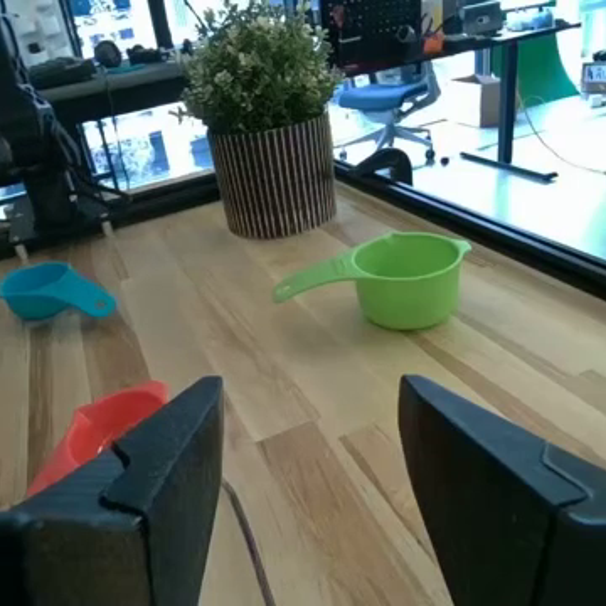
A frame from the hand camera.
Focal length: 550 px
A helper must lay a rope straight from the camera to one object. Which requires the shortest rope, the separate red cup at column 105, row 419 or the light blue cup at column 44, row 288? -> the separate red cup
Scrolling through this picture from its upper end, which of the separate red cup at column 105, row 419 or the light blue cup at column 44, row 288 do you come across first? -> the light blue cup
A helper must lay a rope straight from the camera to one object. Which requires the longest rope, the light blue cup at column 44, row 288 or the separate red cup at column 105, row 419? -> the light blue cup
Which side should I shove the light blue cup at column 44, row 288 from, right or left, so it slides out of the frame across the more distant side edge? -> left
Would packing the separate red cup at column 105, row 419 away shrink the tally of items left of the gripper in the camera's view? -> yes
